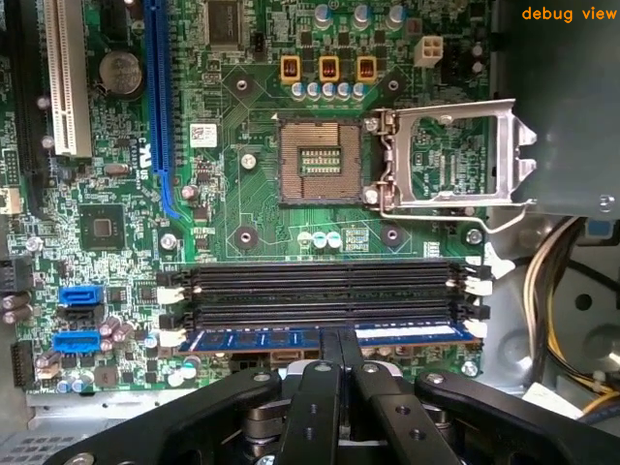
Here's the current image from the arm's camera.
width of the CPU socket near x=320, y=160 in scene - 0.040 m
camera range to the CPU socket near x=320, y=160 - 0.192 m
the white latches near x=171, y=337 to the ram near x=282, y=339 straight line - 0.053 m
